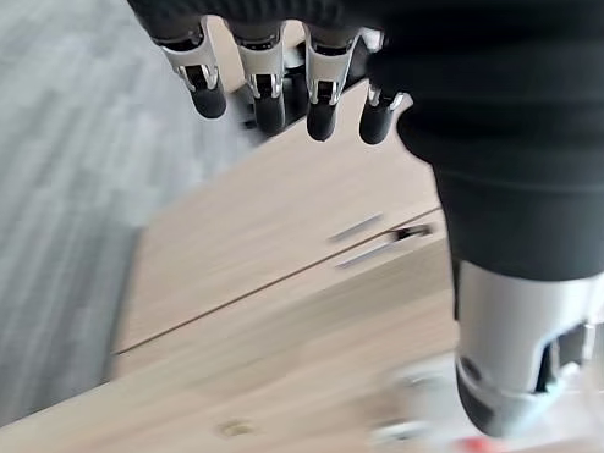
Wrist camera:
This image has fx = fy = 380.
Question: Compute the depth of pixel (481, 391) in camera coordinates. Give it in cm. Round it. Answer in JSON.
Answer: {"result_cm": 8}

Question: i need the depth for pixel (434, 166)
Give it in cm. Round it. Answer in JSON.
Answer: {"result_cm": 6}

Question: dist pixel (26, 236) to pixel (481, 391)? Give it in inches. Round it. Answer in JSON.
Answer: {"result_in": 39}

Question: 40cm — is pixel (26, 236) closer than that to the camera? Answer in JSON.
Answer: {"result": false}

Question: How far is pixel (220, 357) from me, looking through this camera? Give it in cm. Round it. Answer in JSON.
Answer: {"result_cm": 16}

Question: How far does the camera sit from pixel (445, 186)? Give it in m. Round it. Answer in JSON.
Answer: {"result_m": 0.06}

